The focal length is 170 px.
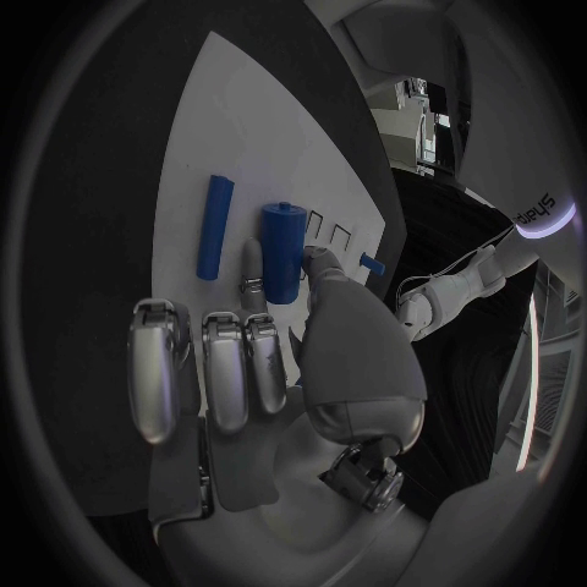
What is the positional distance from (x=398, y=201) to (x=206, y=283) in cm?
45.8

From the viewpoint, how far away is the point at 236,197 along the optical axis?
101 millimetres

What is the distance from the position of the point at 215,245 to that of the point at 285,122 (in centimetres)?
9.0

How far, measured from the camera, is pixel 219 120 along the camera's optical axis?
0.236 feet

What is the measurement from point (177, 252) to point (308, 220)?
106 mm

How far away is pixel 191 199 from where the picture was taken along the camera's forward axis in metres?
0.082

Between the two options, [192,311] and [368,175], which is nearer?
[192,311]

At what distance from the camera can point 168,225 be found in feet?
0.256

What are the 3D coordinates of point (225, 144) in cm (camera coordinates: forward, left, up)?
(8.1, 3.9, 7.3)

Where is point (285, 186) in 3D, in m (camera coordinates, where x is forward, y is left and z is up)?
(0.123, 0.003, 0.069)

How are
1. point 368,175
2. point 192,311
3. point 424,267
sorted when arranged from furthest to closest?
1. point 424,267
2. point 368,175
3. point 192,311

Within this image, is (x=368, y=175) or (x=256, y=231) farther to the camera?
(x=368, y=175)

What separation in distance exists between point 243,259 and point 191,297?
0.147ft

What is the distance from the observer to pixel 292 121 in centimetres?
10.2

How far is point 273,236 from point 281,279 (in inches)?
1.03

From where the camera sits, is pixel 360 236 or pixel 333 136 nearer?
pixel 333 136

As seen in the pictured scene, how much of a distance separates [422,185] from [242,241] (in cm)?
157.7

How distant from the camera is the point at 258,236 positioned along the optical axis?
0.412 ft

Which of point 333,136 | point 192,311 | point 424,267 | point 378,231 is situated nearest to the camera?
point 192,311

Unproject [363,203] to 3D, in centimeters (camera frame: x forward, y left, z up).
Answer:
(21.8, -11.2, 10.7)

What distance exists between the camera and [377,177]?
22.7 cm

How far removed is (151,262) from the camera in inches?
3.15

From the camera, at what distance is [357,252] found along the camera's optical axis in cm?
24.8
